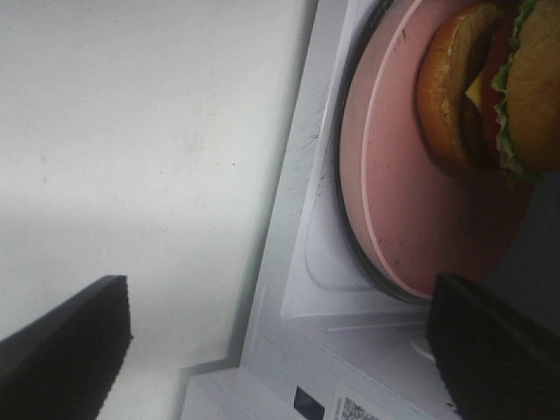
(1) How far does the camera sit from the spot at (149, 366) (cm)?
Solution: It's about 26.1cm away.
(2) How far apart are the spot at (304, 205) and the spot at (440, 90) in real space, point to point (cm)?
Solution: They're about 10.8cm apart.
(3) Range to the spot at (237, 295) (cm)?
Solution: Roughly 29.3cm from the viewpoint.
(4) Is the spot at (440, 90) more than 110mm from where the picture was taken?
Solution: Yes
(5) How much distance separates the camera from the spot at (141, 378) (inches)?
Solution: The depth is 10.2in.
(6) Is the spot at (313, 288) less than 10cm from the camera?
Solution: No
